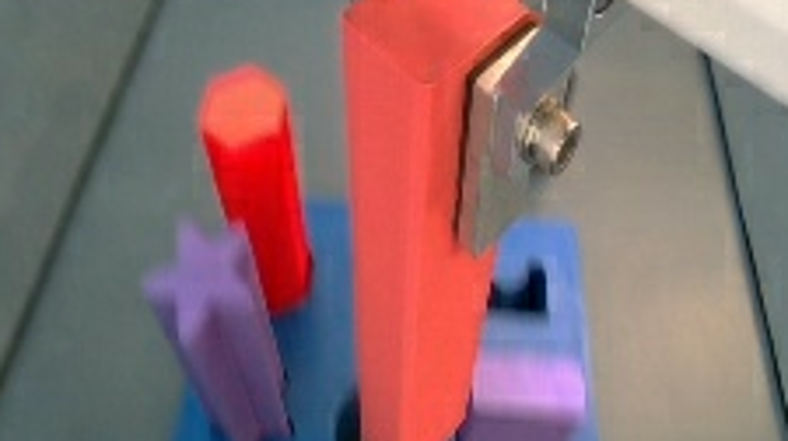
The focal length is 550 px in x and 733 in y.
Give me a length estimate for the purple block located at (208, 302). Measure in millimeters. I'd put the purple block located at (208, 302) at 103 mm.
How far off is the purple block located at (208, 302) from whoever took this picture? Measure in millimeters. It's roughly 210 mm from the lens.
